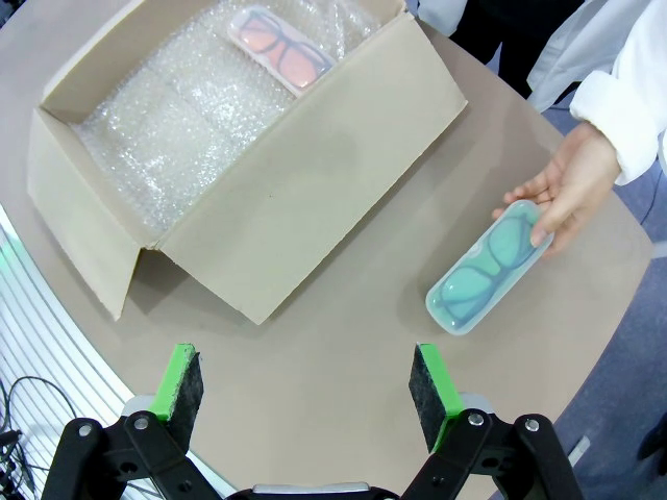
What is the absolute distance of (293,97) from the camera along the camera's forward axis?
40.6cm

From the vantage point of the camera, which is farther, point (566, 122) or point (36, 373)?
point (566, 122)

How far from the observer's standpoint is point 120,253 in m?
0.31

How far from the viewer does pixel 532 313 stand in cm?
39.3

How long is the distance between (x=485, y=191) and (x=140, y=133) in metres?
0.42

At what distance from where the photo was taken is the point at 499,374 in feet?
1.27

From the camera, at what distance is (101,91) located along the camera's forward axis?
384 mm

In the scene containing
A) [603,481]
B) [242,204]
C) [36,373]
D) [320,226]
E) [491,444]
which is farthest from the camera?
[603,481]

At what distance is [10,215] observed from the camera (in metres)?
0.41

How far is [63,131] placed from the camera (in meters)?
0.34

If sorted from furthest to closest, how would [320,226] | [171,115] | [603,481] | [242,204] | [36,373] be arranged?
[603,481] → [36,373] → [171,115] → [320,226] → [242,204]

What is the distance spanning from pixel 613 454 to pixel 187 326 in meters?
1.79

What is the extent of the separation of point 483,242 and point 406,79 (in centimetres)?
18.2

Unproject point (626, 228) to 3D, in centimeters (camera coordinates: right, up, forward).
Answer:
(40.2, 4.0, 40.4)

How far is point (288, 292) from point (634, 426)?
177.2 centimetres

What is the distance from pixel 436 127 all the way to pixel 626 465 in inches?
72.20

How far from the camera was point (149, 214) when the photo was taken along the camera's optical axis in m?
0.37

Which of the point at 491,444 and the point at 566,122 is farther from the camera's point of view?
the point at 566,122

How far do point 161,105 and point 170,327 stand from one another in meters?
0.27

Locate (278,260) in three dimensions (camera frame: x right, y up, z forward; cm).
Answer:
(-5.3, -0.3, 35.5)

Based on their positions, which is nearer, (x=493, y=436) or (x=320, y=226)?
(x=493, y=436)

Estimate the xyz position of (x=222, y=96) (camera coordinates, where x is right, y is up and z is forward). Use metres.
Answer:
(-0.133, 0.192, 0.408)

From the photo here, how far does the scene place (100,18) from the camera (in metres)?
0.44
